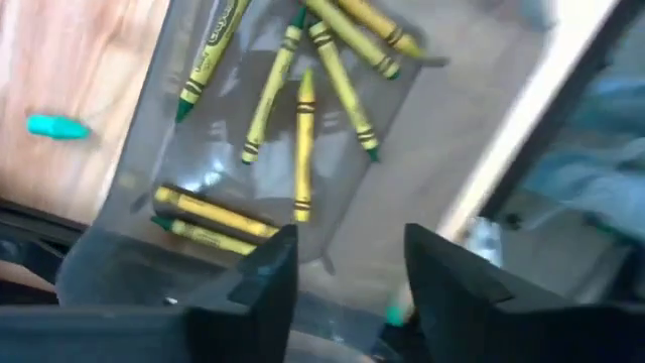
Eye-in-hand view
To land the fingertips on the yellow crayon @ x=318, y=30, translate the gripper 1.4 centimeters to the left, 7.4 centimeters up and 10.1 centimeters forward.
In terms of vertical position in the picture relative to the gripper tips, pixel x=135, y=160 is further up.
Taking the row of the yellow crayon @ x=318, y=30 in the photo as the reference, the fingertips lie below it.
